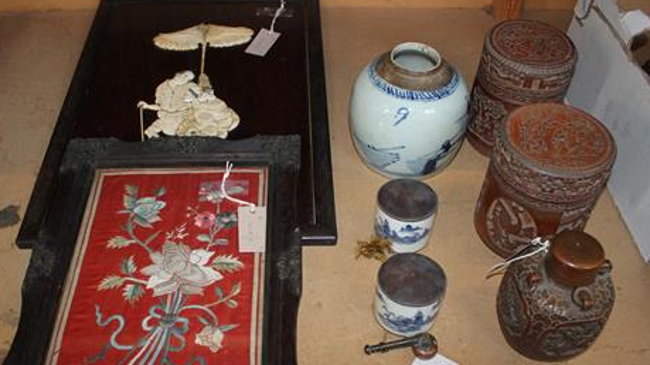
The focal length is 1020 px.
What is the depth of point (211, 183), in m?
1.188
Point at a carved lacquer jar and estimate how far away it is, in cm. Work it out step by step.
Pixel: (543, 176)
Opposite edges: (489, 246), (588, 115)
Size in pixels = √((588 - 489)² + (246 - 115)²) = 164 px
Actual size ≈ 16.7 cm
Depth = focal length × actual size / size in pixels = 1020 × 16.7 / 164 = 103.9 cm
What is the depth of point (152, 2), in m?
1.458
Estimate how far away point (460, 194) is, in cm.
119.3
